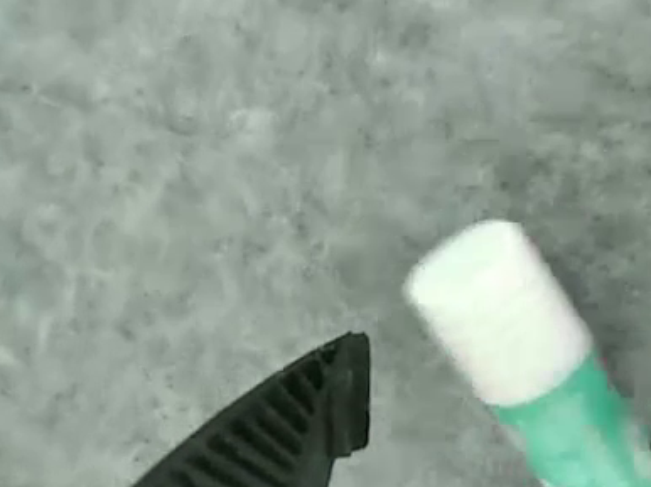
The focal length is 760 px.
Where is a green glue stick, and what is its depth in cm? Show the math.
Pixel: (488, 295)
Edge pixels: (519, 446), (609, 381)
Size in pixels = √((609 - 519)² + (446 - 381)²) = 111 px
True size ≈ 1.7 cm
Distance = focal length × true size / size in pixels = 760 × 1.7 / 111 = 11.6 cm
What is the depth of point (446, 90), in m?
0.112
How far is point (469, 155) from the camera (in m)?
0.115
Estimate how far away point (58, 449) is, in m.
0.130
